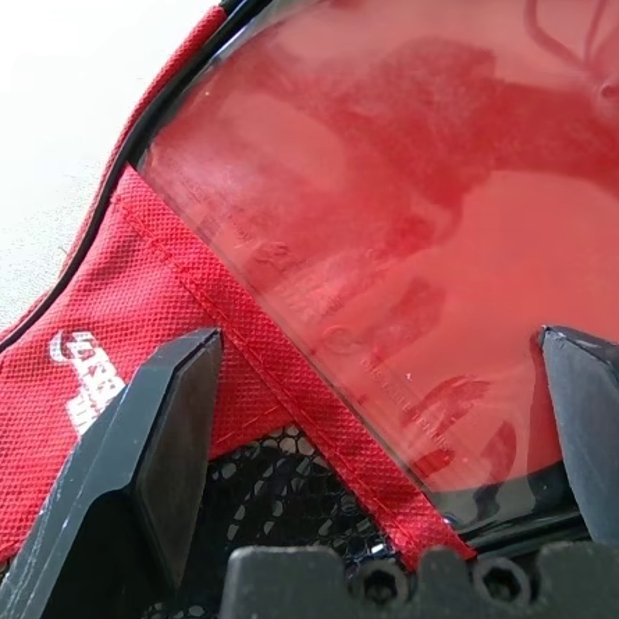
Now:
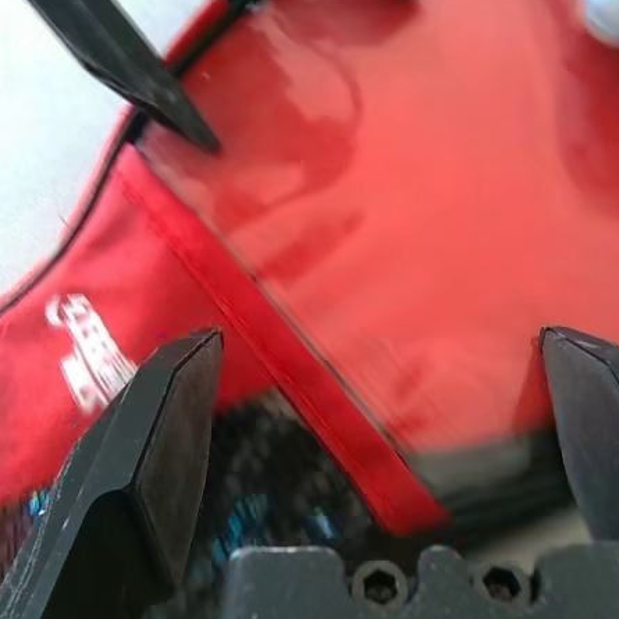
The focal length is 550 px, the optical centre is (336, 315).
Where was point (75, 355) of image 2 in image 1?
[81, 394]
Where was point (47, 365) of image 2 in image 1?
[52, 405]
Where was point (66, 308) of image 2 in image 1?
[69, 344]
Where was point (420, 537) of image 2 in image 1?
hidden
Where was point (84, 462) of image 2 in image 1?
on the gripper
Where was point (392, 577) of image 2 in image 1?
on the gripper
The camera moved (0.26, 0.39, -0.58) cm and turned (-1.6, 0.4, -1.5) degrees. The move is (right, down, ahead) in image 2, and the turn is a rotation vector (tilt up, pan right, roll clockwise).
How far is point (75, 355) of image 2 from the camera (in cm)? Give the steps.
In image 1: (81, 394)
Lens distortion: small
Without the rotation = (81, 394) rotated by (1.6, -0.4, 1.5) degrees = (75, 372)
Parallax in y = 372 − 355 = 17 px
Pixels from centre = 372 − 315 = 57 px
Depth = (focal length × move down − pixels from centre × move ahead) ÷ parallax = (550 × 0.39 − 57 × (-0.58)) ÷ 17 = (214.5 − (-33.06)) ÷ 17 = 247.56 ÷ 17 = 14.6 cm
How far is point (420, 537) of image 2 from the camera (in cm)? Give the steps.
In image 1: hidden, so can't triangulate
Estimated depth ≈ 11.6 cm
